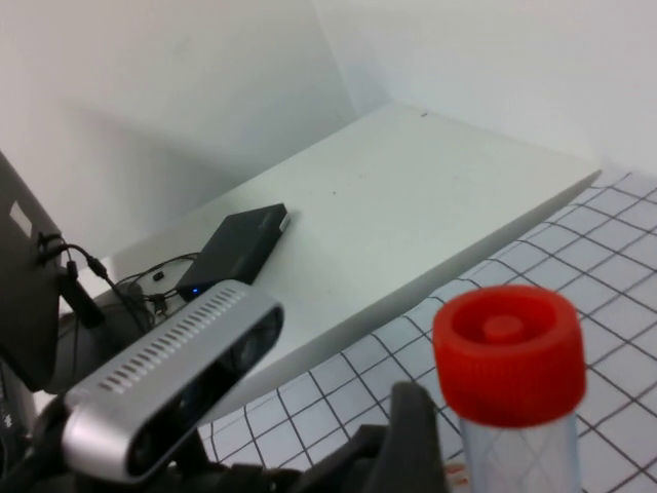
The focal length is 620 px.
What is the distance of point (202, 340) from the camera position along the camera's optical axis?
0.627 ft

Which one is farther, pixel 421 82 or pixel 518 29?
pixel 421 82

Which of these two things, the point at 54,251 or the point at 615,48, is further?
the point at 54,251

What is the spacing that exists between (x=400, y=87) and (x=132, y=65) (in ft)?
1.659

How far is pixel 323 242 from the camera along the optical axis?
86.9 cm

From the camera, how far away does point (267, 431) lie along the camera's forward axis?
1.939 ft

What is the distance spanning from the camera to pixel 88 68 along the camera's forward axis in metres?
1.153

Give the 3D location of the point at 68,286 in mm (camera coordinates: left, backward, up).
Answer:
(355, -880, -45)

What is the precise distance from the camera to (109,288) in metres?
1.004

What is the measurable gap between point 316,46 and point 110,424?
4.105 feet

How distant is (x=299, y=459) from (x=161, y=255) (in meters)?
0.615

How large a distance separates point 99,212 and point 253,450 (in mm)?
837

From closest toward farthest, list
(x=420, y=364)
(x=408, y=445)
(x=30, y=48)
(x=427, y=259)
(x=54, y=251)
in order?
(x=408, y=445) < (x=420, y=364) < (x=427, y=259) < (x=54, y=251) < (x=30, y=48)

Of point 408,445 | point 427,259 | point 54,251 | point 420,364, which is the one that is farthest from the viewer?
point 54,251

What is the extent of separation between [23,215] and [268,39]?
628 millimetres

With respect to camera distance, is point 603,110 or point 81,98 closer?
point 603,110

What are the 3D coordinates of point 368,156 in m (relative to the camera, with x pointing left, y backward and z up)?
(-0.081, -1.054, 0.167)

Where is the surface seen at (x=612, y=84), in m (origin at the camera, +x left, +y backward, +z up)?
(-0.309, -0.662, 0.180)

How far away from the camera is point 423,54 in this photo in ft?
3.283

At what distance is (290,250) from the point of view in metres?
0.890

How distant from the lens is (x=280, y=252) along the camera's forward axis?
896 millimetres

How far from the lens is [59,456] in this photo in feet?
0.558

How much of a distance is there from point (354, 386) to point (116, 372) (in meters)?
0.435
